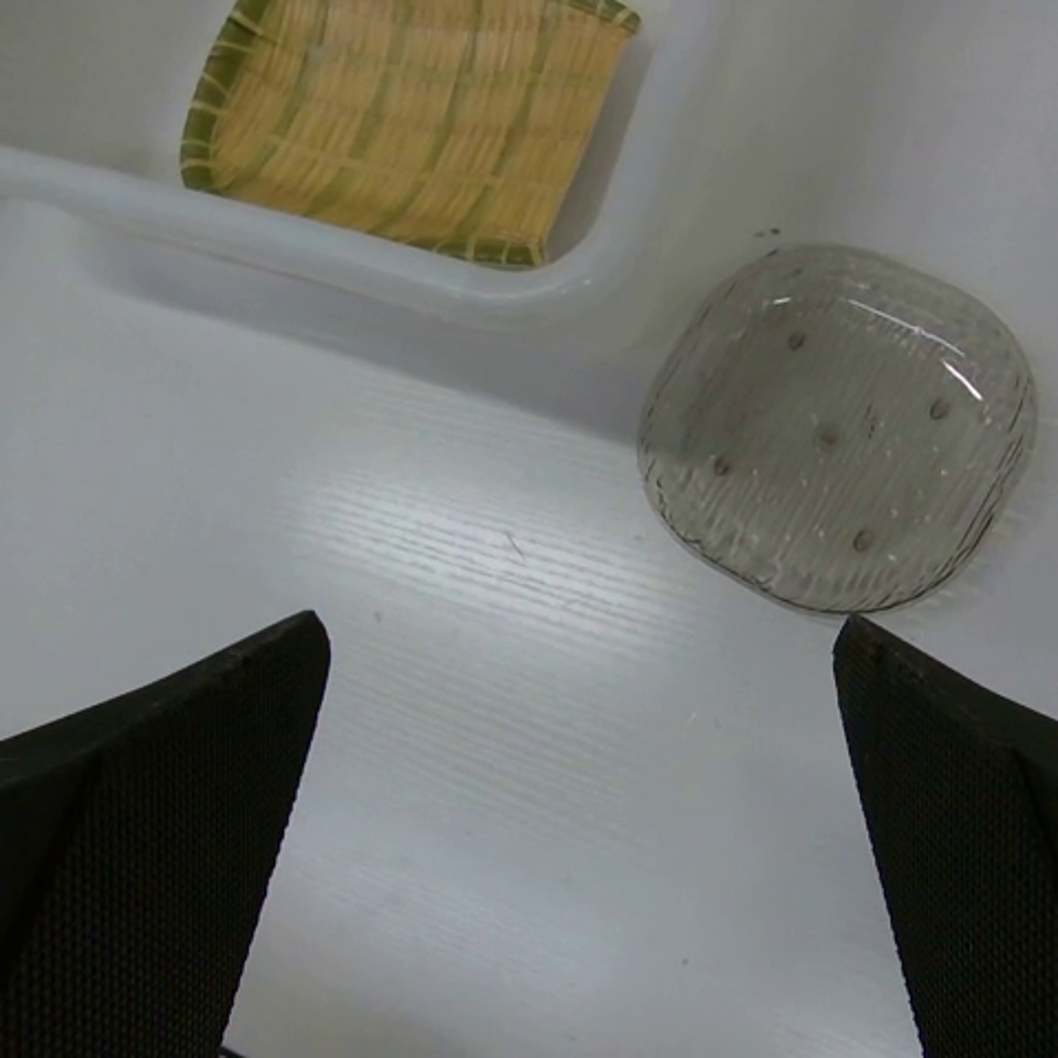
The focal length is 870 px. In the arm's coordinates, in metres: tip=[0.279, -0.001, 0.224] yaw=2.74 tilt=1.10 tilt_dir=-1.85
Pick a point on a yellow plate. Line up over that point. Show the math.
Yellow plate: at (406, 111)
Spot straight below the gripper: (723, 681)
Gap right in the image ~ -0.148 m
Gap up in the image ~ 0.277 m
Image right, in the arm's axes = (cos(yaw), sin(yaw)) = (cos(2.74), sin(2.74)) = (-0.920, 0.391)
Image up, in the arm's axes = (-sin(yaw), cos(yaw)) = (-0.391, -0.920)
Move = gap right * image right + gap up * image up = -0.148 * (-0.920, 0.391) + 0.277 * (-0.391, -0.920) = (0.028, -0.313) m
Target = tip + move = (0.279, -0.001) + (0.028, -0.313) = (0.307, -0.314) m
Length of the move = sqrt(0.028**2 + (-0.313)**2) = 0.314 m
Lined up before moving (within 0.02 m)? 0.314 >= 0.02, so no
